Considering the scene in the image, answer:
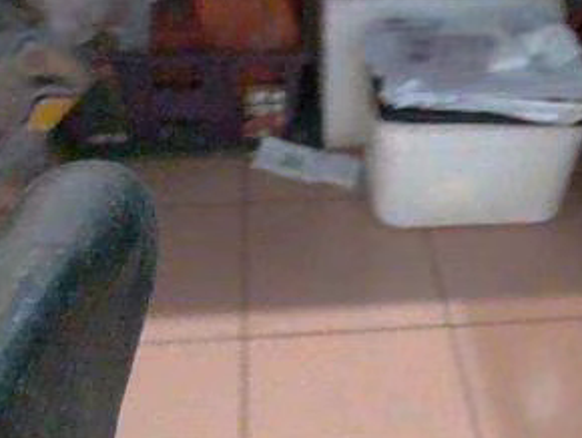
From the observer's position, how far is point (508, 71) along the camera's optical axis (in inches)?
44.33

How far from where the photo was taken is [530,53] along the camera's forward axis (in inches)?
44.99

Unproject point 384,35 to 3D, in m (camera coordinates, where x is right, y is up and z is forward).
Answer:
(0.140, 0.276, 1.206)

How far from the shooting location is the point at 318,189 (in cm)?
135.9

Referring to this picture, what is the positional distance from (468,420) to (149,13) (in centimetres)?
80.1

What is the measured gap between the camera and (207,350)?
1113 millimetres

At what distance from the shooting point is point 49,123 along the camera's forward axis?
122.5 cm

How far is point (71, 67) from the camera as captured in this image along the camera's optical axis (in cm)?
127.2

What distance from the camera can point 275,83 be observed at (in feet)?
4.454

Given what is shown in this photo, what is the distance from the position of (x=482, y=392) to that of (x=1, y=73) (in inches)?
30.50

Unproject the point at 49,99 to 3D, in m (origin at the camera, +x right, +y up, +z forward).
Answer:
(-0.347, 0.175, 1.210)

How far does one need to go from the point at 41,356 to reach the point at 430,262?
117.8 centimetres

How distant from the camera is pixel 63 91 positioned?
1.248 meters

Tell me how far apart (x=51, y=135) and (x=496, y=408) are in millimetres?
830

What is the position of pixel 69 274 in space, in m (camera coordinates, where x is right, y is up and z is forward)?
(-0.020, -0.005, 0.078)

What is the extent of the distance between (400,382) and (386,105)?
368 mm

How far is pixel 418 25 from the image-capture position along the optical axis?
1.230m
